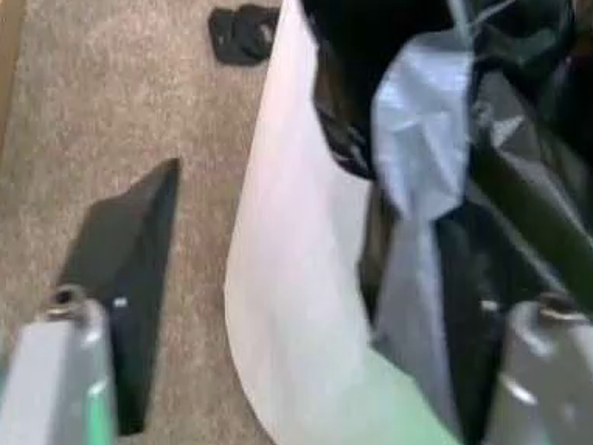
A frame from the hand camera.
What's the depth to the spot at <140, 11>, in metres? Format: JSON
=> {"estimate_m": 0.479}
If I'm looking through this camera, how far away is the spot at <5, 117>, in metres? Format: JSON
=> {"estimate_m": 0.379}
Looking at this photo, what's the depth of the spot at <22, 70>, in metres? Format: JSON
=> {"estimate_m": 0.409}
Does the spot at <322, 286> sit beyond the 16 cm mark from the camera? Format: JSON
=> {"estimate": true}
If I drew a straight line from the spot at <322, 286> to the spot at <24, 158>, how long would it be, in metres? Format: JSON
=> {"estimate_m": 0.273}
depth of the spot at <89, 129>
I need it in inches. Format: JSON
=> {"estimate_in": 16.0}
